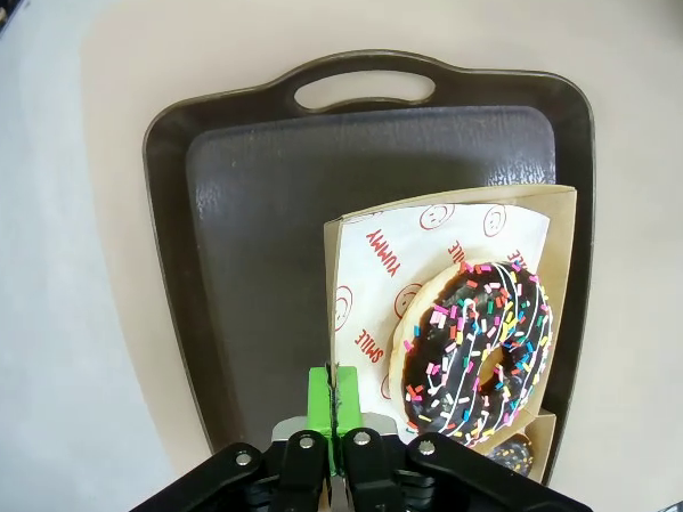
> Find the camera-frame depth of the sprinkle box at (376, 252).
14.8 centimetres
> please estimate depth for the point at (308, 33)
24.1 centimetres
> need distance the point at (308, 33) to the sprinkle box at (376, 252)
17.4 centimetres
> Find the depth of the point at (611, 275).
26.8 centimetres
